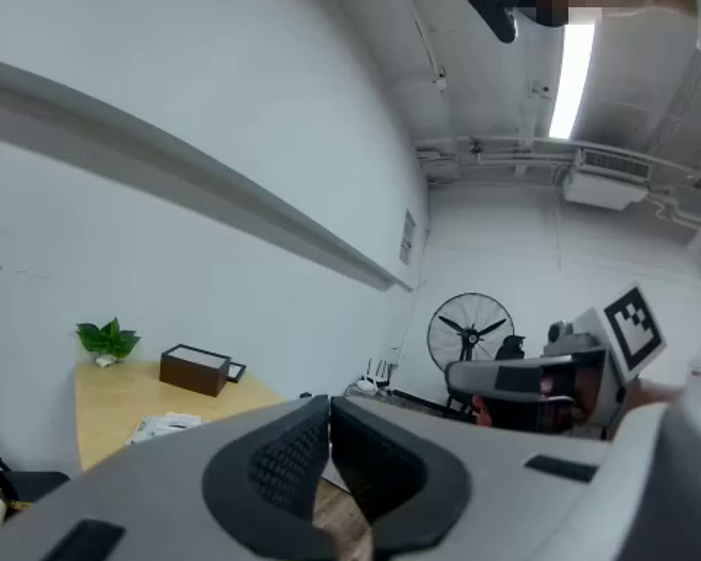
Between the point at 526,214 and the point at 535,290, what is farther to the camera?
the point at 526,214

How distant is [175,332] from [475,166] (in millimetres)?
3688

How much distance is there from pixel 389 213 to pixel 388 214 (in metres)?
0.046

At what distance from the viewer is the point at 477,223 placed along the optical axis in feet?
9.687

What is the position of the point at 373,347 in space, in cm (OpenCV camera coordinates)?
(26.9, 75.5, 241.5)

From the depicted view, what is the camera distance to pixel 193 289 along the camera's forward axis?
75.3cm

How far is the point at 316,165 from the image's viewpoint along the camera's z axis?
1.088 metres

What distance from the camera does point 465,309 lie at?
196.3 cm

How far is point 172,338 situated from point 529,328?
11.156 feet

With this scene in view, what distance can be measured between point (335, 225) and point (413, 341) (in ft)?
7.095

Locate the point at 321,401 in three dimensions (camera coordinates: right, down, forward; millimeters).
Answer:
(-13, 59, 98)

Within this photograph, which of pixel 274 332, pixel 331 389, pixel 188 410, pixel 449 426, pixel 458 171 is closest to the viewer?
pixel 449 426

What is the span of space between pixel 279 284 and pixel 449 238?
2.732m

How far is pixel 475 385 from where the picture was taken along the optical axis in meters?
0.146

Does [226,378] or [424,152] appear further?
[424,152]

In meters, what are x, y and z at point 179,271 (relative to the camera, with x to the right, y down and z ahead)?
(-0.651, -0.038, 0.702)

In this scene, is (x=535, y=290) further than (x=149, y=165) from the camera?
Yes

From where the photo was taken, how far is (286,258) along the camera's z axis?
3.877ft

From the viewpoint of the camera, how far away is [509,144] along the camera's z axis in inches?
84.86

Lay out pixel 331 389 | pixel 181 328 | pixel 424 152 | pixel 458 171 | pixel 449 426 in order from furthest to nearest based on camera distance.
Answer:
pixel 458 171
pixel 424 152
pixel 331 389
pixel 181 328
pixel 449 426

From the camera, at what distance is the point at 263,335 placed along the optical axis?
1.091 m

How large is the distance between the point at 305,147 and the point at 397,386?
2847mm

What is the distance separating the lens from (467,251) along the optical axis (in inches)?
115.07
